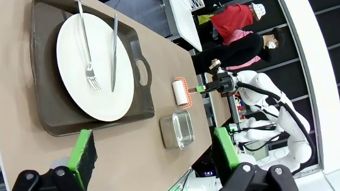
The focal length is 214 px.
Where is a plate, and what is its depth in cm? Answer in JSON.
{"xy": [75, 71], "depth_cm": 41.2}
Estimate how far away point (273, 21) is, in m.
3.815
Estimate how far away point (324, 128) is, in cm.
307.5
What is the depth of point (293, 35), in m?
3.590
